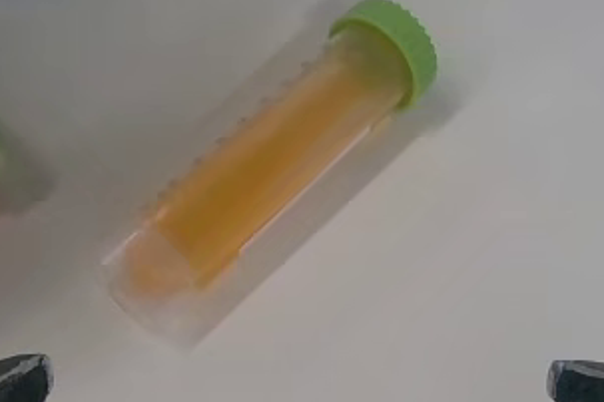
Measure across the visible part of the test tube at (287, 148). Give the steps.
Actual span ≈ 12.4 cm
Edge pixels: (127, 310), (416, 19)
Span in the image = sqrt((416 - 127)^2 + (310 - 19)^2) = 410 px
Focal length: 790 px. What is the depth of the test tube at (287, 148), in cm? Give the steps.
Distance from the camera = focal length * actual span / span in the image = 790 * 12.4 / 410 = 23.9 cm
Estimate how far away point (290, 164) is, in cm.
23.0
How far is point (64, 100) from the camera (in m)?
0.240
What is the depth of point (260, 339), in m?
0.227
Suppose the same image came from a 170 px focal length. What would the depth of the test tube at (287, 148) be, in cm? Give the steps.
Distance from the camera = focal length * actual span / span in the image = 170 * 12.4 / 410 = 5.1 cm
